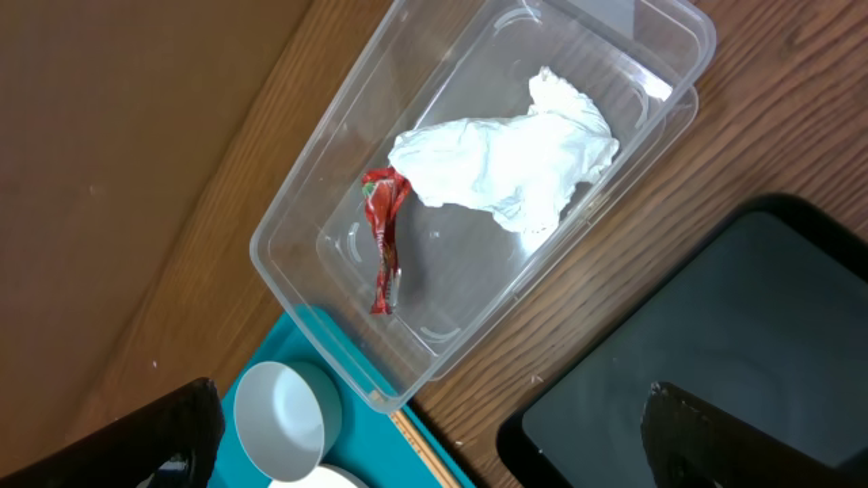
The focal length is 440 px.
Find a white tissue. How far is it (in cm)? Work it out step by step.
Location: (502, 167)
Edge pixels: (427, 205), (605, 122)
Size in pixels = sqrt((605 - 427)^2 + (205 - 122)^2) = 196 px
Actual size ≈ 15.7 cm
Distance from the camera = focal length * actual size / size in pixels = 440 * 15.7 / 196 = 35.2 cm
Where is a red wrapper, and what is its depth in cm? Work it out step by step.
Location: (387, 189)
Edge pixels: (386, 168), (386, 313)
Size in pixels = 313 - 168 = 145 px
Actual size ≈ 13.2 cm
Distance from the camera = focal length * actual size / size in pixels = 440 * 13.2 / 145 = 40.1 cm
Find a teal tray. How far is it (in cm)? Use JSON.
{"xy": [372, 452], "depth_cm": 44.4}
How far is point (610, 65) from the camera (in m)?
0.332
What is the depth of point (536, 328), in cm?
36.9
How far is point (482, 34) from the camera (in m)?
0.377
